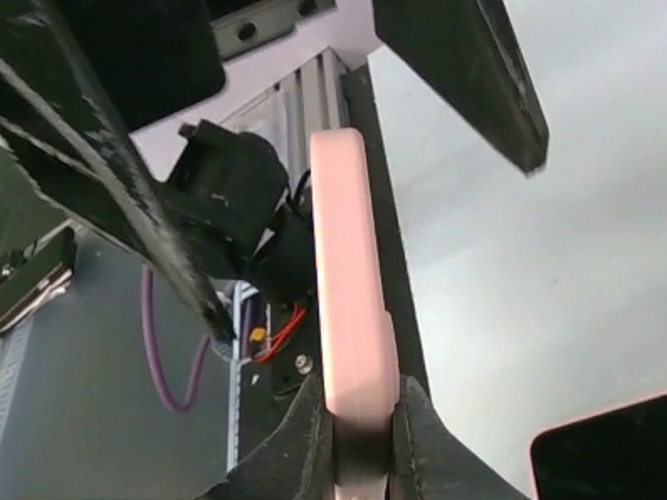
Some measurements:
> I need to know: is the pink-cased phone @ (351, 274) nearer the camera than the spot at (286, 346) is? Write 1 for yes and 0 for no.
1
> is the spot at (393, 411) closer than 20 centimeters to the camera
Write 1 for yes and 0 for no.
1
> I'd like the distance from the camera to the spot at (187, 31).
18.7 centimeters.
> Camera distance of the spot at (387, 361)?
11.9 centimeters.
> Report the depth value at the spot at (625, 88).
45.3 centimeters.
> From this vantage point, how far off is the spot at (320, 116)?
67.8 centimeters.
